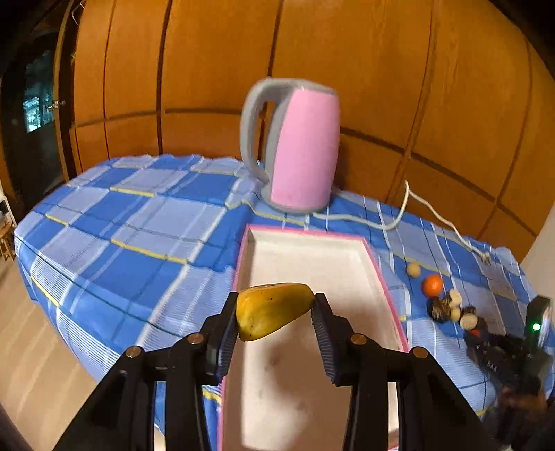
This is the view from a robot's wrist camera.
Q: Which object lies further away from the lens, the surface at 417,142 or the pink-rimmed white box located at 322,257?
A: The surface at 417,142
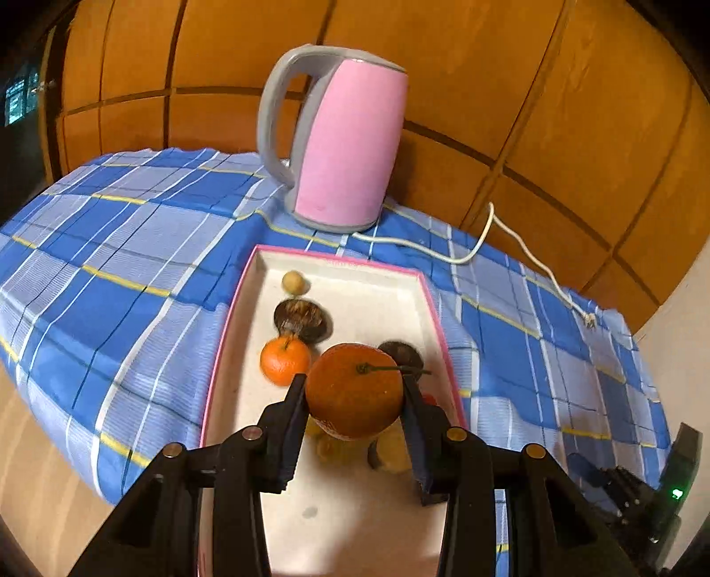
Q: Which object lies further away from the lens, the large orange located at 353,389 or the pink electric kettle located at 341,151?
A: The pink electric kettle
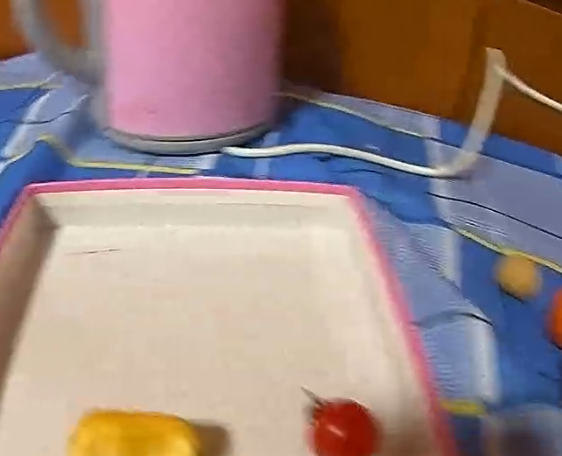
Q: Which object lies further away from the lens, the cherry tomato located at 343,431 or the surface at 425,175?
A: The surface at 425,175
